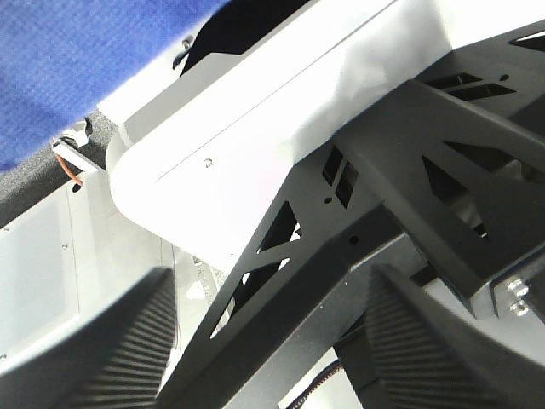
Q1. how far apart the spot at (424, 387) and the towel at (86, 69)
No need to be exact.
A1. 100 millimeters

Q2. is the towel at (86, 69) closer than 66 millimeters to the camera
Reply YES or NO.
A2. NO

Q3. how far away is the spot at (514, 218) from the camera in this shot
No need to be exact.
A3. 205 millimeters

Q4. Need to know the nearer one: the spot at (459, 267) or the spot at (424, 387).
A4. the spot at (424, 387)

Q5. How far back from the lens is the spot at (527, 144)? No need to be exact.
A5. 238 millimeters

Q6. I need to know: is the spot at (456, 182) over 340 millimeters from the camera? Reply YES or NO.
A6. NO

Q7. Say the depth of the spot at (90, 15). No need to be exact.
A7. 91 millimeters

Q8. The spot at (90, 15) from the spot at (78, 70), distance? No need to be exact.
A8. 13 millimeters

